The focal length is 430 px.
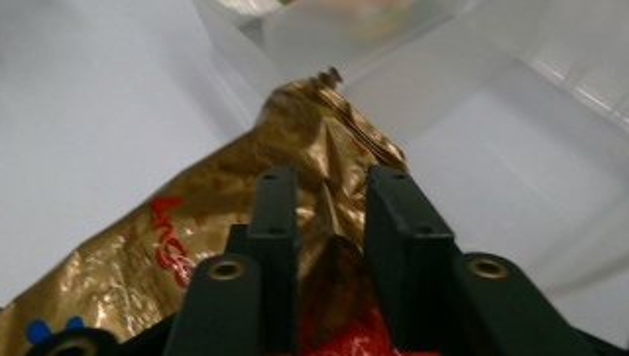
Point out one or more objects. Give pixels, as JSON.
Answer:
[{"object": "clear bin", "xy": [510, 83]}]

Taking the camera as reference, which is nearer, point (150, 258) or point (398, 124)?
point (150, 258)

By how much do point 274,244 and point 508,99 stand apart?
0.619 feet

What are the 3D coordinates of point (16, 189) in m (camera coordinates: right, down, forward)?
(-0.152, 0.006, 0.210)

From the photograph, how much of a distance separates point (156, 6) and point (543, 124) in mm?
243

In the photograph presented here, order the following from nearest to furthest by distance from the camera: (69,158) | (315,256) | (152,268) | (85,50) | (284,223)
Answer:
(284,223) → (315,256) → (152,268) → (69,158) → (85,50)

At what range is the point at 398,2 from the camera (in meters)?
0.213

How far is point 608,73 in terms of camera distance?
20.1 cm

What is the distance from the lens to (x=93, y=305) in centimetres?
14.1

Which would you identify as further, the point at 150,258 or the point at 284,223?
the point at 150,258

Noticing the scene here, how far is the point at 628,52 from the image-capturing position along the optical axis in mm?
188

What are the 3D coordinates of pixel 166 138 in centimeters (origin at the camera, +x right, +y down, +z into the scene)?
(-7.8, -2.1, 22.0)

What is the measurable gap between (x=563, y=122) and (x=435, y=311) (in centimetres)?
17.3

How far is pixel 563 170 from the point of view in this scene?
198 mm

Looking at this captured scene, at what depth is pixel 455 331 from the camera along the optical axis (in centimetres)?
7.1

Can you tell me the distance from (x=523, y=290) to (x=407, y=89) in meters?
0.126

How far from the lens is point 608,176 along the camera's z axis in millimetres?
195

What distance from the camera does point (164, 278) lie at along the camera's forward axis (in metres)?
0.136
